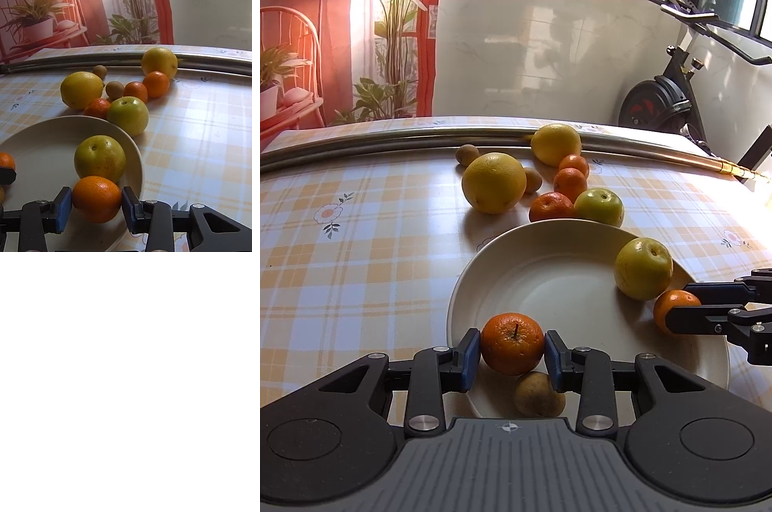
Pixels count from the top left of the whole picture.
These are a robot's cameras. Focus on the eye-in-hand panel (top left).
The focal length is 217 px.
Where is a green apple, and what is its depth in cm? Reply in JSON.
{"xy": [99, 159], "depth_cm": 17.6}
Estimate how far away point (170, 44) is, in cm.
111.8
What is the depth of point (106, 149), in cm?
18.0
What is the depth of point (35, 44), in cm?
92.6
